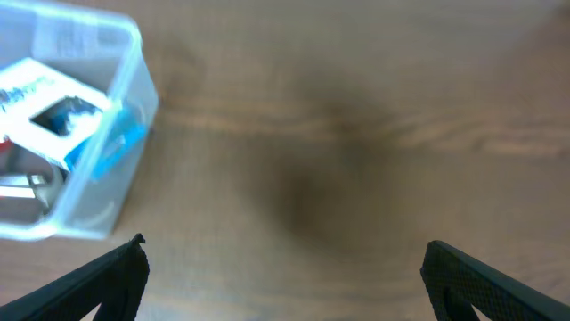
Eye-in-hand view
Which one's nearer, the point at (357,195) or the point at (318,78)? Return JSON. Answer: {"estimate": "point at (357,195)"}
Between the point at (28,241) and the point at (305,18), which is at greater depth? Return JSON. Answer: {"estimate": "point at (305,18)"}
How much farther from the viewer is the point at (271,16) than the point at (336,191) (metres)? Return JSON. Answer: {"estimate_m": 0.092}
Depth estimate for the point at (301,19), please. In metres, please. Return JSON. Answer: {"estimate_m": 0.401}
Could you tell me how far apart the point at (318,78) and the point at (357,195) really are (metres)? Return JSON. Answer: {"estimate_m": 0.154}
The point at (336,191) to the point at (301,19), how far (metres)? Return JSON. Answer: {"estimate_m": 0.249}
